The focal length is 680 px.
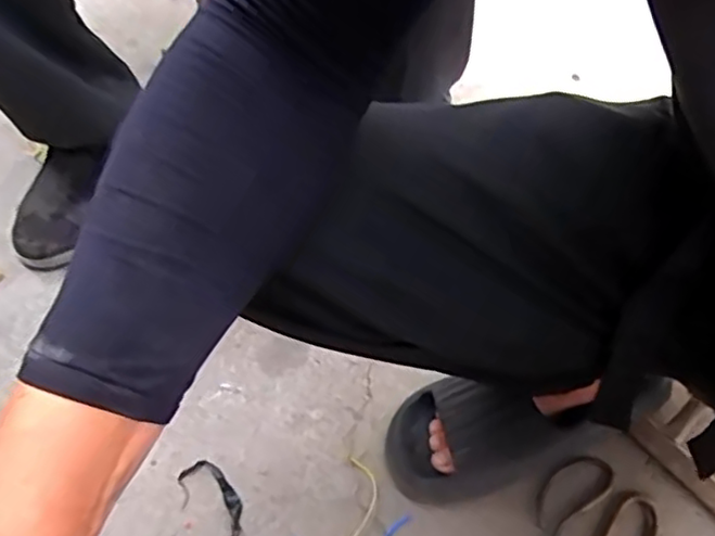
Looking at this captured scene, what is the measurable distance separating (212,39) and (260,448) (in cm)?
49.2

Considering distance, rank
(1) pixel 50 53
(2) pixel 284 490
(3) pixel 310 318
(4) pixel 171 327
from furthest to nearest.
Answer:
1. (1) pixel 50 53
2. (2) pixel 284 490
3. (3) pixel 310 318
4. (4) pixel 171 327

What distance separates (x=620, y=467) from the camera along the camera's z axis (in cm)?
63.6

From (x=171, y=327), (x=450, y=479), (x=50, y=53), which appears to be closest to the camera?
(x=171, y=327)

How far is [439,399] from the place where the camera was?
667mm

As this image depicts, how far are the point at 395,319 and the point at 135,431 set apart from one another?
18.3 centimetres

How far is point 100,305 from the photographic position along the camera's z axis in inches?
11.17

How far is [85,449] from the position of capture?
10.77 inches

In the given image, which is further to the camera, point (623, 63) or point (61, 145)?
point (623, 63)

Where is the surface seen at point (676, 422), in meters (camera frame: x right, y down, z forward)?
(0.325, 0.157, 0.640)

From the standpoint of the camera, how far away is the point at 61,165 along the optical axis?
0.922m

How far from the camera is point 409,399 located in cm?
69.0

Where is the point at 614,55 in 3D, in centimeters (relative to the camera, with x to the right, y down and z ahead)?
(38.7, -31.6, 98.8)

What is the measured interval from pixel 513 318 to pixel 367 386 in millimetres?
334

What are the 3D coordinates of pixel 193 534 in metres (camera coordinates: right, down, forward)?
(-0.149, 0.252, 0.661)

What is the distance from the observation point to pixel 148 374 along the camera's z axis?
0.943 ft

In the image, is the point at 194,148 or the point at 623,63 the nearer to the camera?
the point at 194,148

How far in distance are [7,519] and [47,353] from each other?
5.9 centimetres

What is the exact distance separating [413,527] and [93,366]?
17.43 inches

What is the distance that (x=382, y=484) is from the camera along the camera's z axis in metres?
0.663

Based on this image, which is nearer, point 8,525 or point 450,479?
point 8,525

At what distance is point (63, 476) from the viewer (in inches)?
10.46

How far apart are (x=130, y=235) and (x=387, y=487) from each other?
1.478 feet
